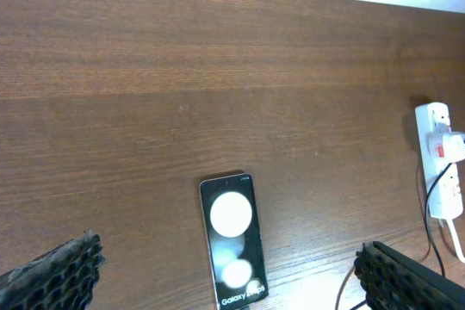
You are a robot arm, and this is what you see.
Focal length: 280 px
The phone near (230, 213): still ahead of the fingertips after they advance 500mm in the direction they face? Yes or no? No.
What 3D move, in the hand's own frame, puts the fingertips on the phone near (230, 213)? Left by 6mm, down by 148mm, forward by 212mm.
